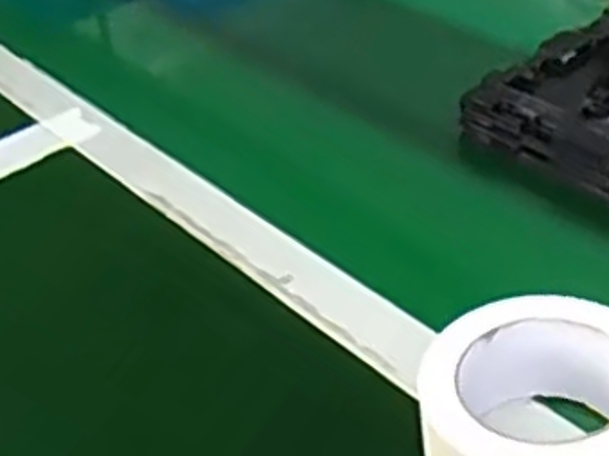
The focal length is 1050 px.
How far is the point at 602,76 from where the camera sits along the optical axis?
74.8cm

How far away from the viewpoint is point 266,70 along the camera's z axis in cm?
119.6

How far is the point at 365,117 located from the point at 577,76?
452 millimetres

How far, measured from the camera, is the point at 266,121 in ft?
4.052

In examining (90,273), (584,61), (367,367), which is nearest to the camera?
(367,367)

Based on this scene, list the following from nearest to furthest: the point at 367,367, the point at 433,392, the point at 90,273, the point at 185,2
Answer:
the point at 433,392
the point at 367,367
the point at 90,273
the point at 185,2

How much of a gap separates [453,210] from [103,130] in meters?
0.486

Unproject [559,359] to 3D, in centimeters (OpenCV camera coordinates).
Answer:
(12.4, 6.4, 50.3)

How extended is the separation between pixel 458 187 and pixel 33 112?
508 millimetres

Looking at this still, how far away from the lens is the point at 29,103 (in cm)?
85.8

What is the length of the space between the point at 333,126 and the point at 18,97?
0.428m

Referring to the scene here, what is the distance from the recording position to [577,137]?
679 mm

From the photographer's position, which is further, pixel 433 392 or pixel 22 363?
pixel 22 363

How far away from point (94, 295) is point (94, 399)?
6.4cm

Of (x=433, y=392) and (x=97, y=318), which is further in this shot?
(x=97, y=318)

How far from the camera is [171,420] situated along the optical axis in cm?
57.2

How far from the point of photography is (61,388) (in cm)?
58.8

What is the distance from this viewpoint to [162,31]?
1.237 meters

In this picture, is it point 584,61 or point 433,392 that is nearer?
point 433,392

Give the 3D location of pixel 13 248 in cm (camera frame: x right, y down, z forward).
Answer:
(-18.2, 1.3, 67.1)

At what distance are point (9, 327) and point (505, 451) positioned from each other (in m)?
0.313

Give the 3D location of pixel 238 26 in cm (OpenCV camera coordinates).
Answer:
(-7.3, -22.3, 117.5)

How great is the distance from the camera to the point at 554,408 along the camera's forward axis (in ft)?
1.714
